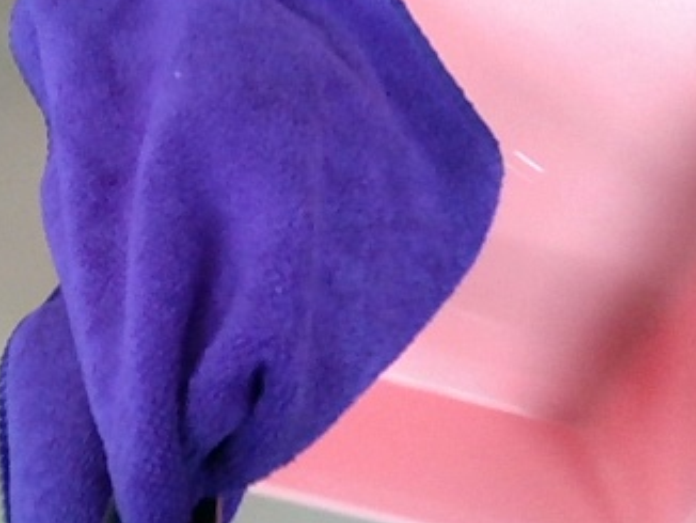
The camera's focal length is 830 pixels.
- Do you have the cloth in sight?
- Yes
